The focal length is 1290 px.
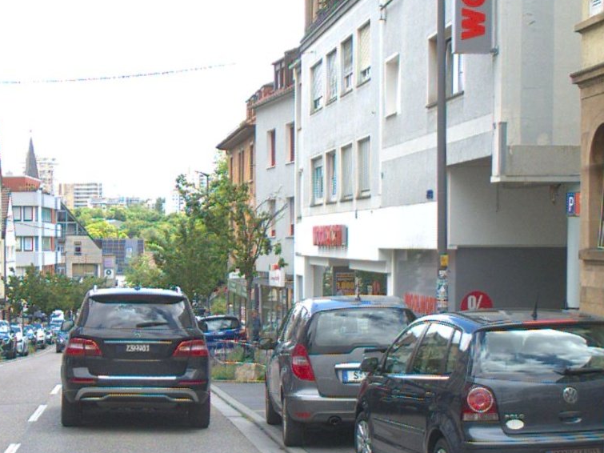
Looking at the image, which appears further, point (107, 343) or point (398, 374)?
point (107, 343)

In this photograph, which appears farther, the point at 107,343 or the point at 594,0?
the point at 594,0

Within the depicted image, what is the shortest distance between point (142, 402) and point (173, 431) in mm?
788

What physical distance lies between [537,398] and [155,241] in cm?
4146

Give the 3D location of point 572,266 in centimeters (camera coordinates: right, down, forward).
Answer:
(467, 68, 2323)

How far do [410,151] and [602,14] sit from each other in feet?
35.5

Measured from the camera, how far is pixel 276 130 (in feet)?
179

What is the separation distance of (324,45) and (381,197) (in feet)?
30.2

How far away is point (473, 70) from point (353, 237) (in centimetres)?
1212

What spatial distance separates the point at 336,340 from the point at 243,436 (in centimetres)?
210

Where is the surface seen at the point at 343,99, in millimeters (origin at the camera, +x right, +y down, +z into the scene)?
(1156, -3434, 37523)

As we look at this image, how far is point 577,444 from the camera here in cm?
936

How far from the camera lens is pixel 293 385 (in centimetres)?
1416

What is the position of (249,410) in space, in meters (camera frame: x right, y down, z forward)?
(-0.79, 2.63, 19.29)

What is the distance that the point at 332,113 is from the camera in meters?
39.1

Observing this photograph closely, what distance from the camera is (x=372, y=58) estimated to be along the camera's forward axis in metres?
33.5

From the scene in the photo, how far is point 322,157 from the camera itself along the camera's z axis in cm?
4152

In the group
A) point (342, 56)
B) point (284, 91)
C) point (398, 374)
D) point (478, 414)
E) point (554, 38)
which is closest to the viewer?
point (478, 414)

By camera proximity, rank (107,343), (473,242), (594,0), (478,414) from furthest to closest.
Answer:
(473,242) > (594,0) > (107,343) > (478,414)

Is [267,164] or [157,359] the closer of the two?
[157,359]

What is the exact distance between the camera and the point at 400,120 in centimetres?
3053

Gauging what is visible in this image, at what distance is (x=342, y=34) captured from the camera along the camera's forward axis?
37634 mm

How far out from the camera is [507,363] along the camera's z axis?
9662 millimetres
